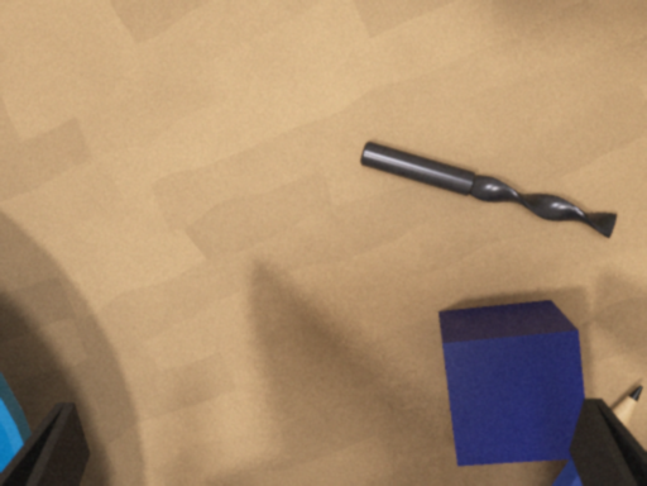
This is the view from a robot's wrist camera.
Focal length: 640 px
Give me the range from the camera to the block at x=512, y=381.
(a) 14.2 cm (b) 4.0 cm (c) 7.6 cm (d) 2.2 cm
(a) 14.2 cm
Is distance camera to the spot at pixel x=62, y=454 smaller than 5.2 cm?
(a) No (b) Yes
(a) No
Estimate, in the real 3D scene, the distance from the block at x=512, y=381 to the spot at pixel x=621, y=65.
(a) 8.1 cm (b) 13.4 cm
(a) 8.1 cm
